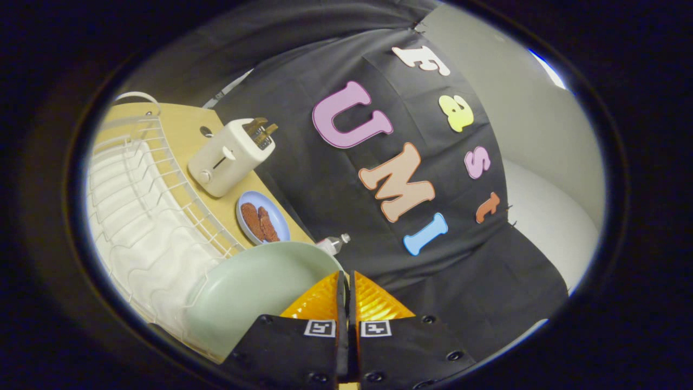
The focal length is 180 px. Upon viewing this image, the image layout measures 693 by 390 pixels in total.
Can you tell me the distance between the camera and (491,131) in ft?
2.576

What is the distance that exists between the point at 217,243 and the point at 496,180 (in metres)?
1.389

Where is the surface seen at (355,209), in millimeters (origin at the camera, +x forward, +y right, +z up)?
(778, 22, -37)

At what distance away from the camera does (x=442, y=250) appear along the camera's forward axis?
0.910 meters

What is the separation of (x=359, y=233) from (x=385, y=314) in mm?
748

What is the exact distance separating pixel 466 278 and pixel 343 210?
90.3cm

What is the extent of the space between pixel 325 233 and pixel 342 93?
71.7 cm

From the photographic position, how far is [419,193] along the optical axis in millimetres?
803

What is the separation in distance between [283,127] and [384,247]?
785mm

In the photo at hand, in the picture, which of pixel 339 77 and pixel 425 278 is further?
pixel 425 278

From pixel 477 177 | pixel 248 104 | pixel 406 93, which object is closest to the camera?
pixel 248 104

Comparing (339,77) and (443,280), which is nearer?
(339,77)

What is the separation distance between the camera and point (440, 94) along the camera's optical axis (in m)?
0.679

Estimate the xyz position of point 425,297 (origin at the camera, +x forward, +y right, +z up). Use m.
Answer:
(0.859, 0.454, -0.665)

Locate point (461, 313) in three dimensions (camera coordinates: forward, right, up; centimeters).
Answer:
(66.8, 64.0, -73.9)

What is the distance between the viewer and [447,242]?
911 mm

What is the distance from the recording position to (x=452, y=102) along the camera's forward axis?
703mm

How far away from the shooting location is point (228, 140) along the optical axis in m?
0.263

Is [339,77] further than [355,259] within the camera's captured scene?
No

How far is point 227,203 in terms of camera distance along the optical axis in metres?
0.361

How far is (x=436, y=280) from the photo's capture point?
91.8 centimetres

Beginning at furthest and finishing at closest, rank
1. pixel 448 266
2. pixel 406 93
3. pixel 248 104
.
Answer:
pixel 448 266
pixel 406 93
pixel 248 104

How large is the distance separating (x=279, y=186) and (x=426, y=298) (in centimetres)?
107.6
